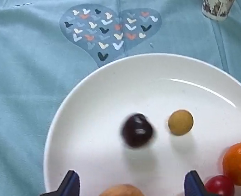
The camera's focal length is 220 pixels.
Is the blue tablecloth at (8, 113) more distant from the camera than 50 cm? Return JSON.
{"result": false}

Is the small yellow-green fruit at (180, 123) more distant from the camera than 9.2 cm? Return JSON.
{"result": true}

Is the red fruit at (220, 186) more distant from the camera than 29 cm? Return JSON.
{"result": false}

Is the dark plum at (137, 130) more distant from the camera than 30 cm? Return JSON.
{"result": false}

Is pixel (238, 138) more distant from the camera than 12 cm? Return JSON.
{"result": true}

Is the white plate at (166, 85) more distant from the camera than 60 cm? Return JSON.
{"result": false}

